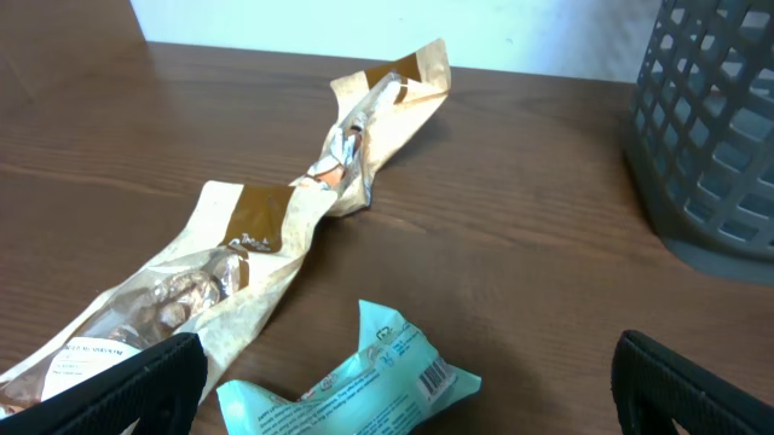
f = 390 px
> Does the extended centerline of the gripper come within 2 inches of the teal pack?
nope
> Would a 6 inches advance of the TCP along its approach vector fall short of the teal pack?
nope
